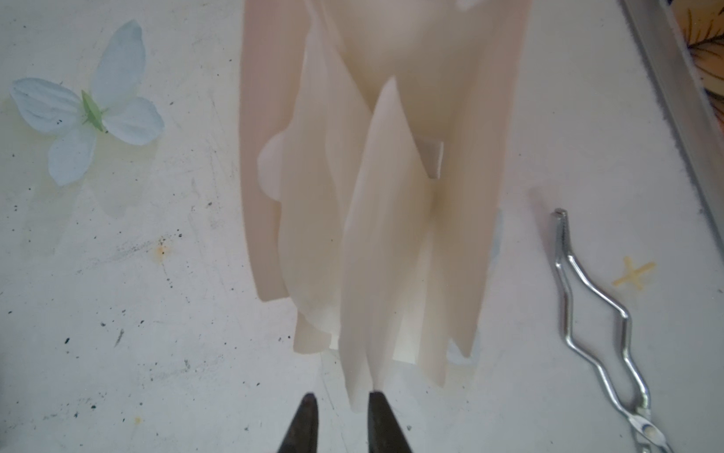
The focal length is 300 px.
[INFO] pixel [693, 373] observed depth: 16.9 centimeters.
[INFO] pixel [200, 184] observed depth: 18.8 centimeters.
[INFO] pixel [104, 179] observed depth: 19.1 centimeters.
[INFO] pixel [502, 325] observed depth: 17.4 centimeters.
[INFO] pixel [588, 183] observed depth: 18.0 centimeters.
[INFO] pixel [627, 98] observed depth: 18.5 centimeters.
